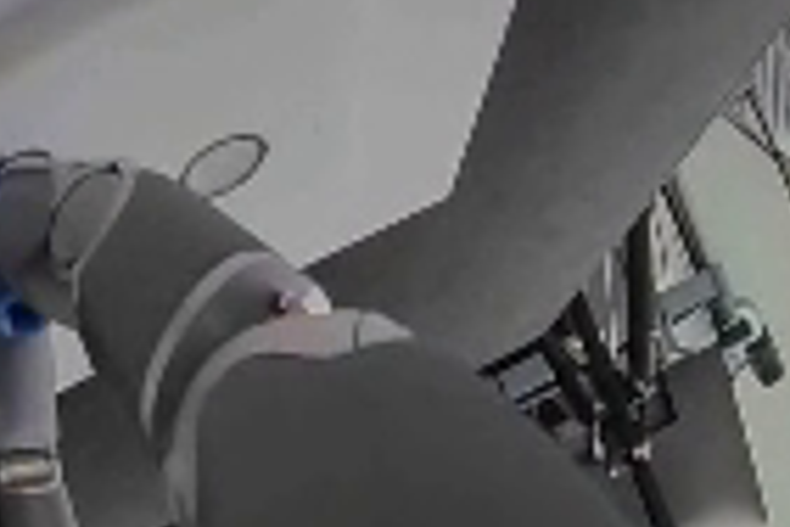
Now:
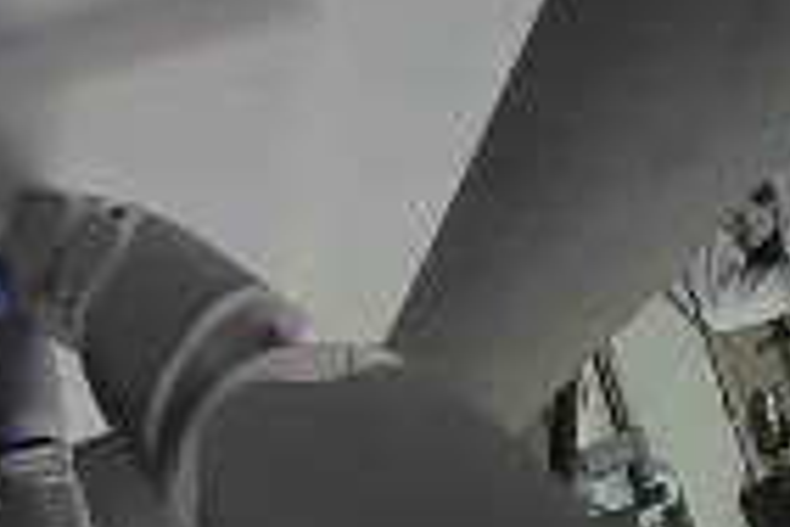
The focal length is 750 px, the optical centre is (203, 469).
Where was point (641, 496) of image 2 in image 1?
[724, 334]
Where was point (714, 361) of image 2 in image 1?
out of view
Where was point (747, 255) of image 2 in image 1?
out of view
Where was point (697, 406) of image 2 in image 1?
[775, 236]
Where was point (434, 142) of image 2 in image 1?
out of view
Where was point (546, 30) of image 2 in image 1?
out of view
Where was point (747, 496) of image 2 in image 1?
out of view
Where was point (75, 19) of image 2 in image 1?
out of view
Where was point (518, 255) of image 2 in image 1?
[572, 95]
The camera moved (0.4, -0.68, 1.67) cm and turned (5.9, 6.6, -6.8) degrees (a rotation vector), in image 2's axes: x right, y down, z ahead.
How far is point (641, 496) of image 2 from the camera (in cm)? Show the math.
Match in image 1: (724, 334)
Lens distortion: too large to triangulate
Estimated depth ~ 151.7 cm
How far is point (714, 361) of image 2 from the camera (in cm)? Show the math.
Match in image 1: out of view, so can't triangulate
Estimated depth ~ 261.7 cm
